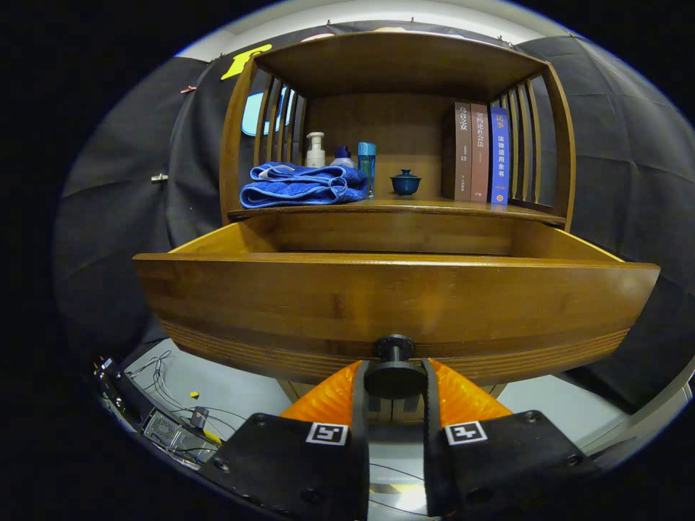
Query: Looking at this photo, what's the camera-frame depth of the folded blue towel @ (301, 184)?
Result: Around 0.319 m.
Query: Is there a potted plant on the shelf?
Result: No, there's no potted plant on the shelf.
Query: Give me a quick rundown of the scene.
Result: A gripper with orange fingers is at the round black knob of a wooden drawer. The shelf above holds a folded blue cloth, some bottles, a small lidded vessel and upright books. Dark fabric hangs around the setup, and cables and electronics are visible at the lower left.
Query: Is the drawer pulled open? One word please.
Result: Yes
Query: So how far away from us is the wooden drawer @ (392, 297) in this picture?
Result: 0.126 m or so.
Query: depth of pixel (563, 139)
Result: I'd say 0.199 m.
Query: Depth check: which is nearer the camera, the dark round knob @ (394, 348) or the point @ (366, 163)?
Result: Should be the dark round knob.
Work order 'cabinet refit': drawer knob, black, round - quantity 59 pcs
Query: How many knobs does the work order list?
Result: The work order lists 59 pcs.
